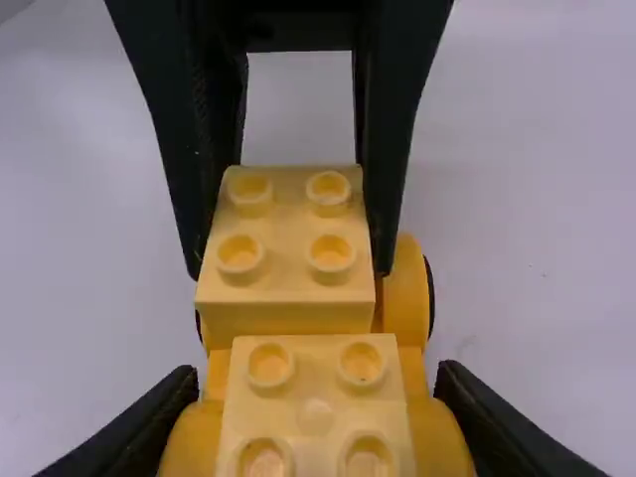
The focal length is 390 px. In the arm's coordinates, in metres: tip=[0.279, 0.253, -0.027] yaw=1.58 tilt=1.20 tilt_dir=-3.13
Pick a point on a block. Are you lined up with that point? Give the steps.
Block: pixel (288, 268)
Spot straight below the gripper: (322, 385)
Gap right in the image ≈ -0.006 m
Gap up in the image ≈ 0.008 m
Image right, in the arm's axes = (cos(yaw), sin(yaw)) = (cos(1.58), sin(1.58)) = (-0.009, 1.000)
Image up, in the arm's axes = (-sin(yaw), cos(yaw)) = (-1.000, -0.009)
Move = gap right × image right + gap up × image up = -0.006 × (-0.009, 1.000) + 0.008 × (-1.000, -0.009) = (-0.008, -0.006) m
Goal = tip + move = (0.279, 0.253) + (-0.008, -0.006) = (0.271, 0.247) m
Distance to move = √((-0.008)² + (-0.006)²) = 0.010 m
Lined up (within 0.02 m)? 0.010 < 0.02, so yes
